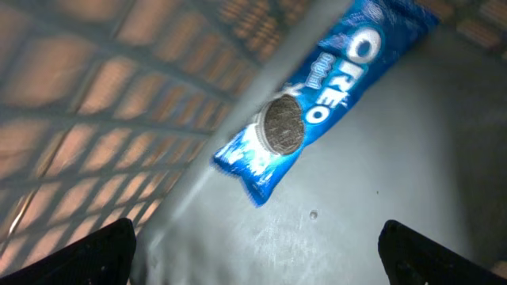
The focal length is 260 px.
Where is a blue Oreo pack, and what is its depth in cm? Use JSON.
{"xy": [381, 27], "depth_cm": 19.5}
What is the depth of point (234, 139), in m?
0.220
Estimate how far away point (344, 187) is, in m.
0.223
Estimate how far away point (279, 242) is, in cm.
23.8
